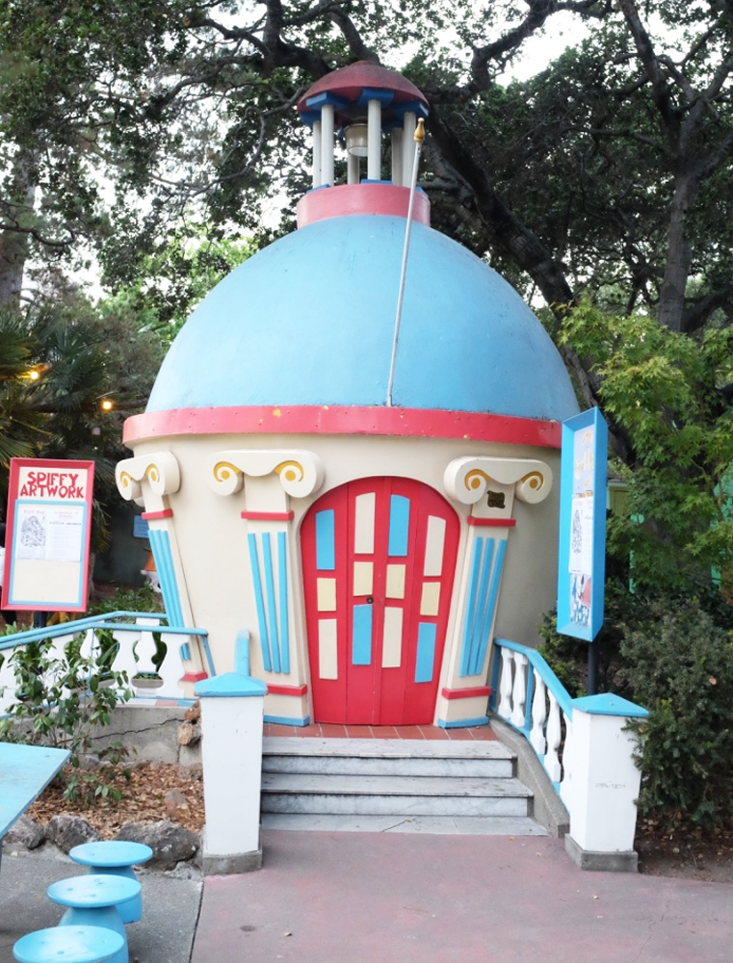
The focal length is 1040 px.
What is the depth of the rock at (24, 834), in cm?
659.0
